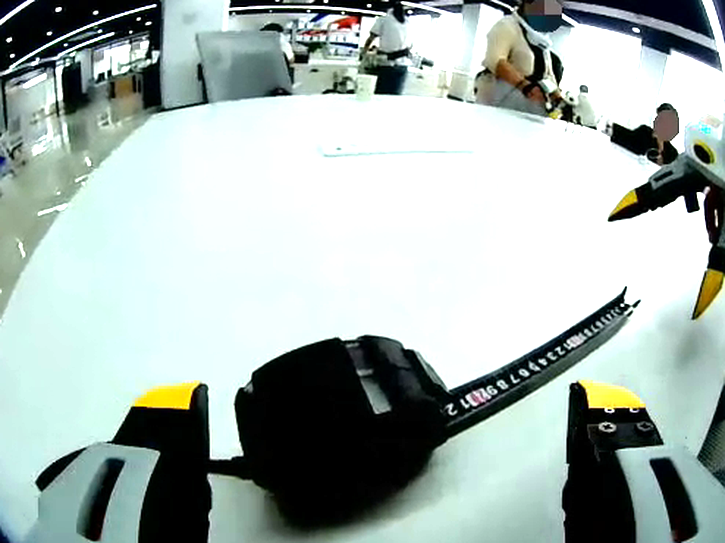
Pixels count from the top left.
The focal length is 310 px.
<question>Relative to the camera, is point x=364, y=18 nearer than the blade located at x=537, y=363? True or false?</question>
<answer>false</answer>
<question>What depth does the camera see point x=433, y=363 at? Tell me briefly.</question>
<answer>The depth is 20.4 cm.</answer>
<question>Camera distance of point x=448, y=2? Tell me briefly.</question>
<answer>Approximately 432.2 cm.</answer>
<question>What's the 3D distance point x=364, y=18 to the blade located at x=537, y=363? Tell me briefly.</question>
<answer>I get 675.3 cm.</answer>
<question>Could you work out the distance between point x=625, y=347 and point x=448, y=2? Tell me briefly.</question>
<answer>My estimate is 697.8 cm.</answer>
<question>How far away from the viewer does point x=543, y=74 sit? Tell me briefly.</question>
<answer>Around 111.9 cm.</answer>
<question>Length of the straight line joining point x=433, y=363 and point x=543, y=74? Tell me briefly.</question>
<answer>approx 161.7 cm</answer>
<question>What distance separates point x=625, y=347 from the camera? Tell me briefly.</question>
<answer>Approximately 20.4 cm.</answer>
